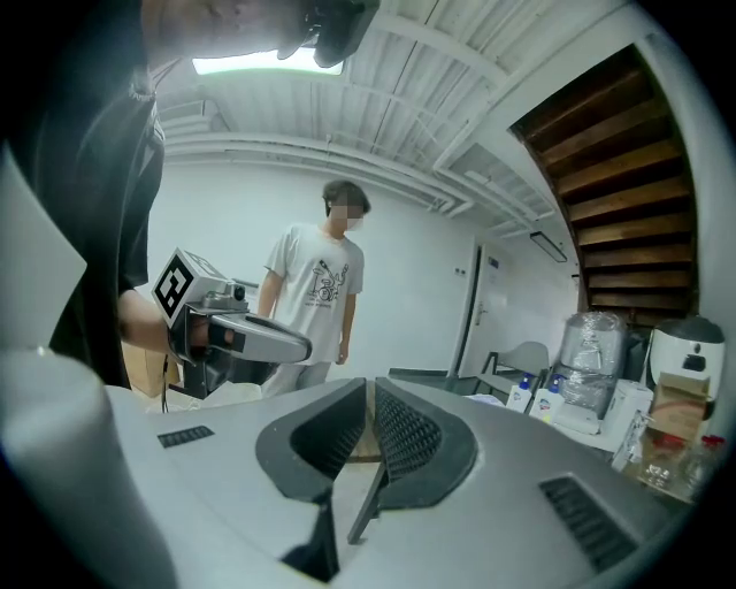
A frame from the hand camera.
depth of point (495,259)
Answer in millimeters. 2325
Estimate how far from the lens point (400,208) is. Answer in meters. 2.056
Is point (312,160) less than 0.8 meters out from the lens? No.
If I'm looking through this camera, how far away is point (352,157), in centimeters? 158.8
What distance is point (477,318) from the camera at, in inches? 88.2
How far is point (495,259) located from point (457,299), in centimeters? 96.3
